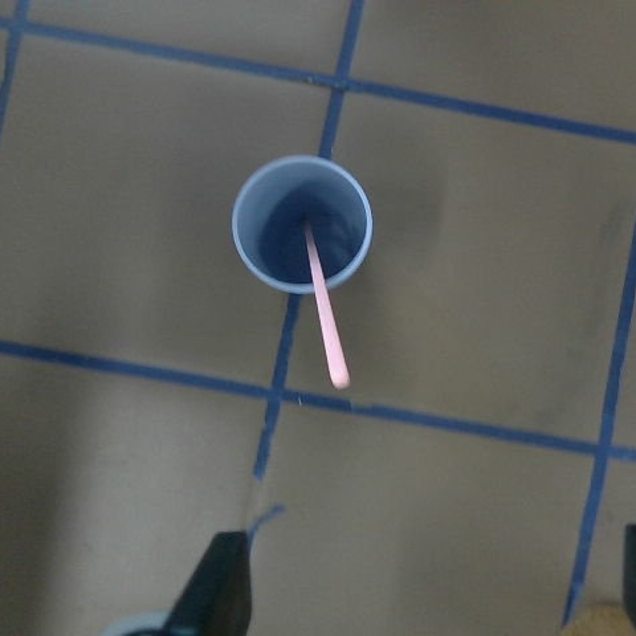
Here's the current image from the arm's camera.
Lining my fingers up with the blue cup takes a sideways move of 70 millimetres left.
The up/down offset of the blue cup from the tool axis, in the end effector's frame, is 120 millimetres up.
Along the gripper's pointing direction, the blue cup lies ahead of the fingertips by 253 millimetres.
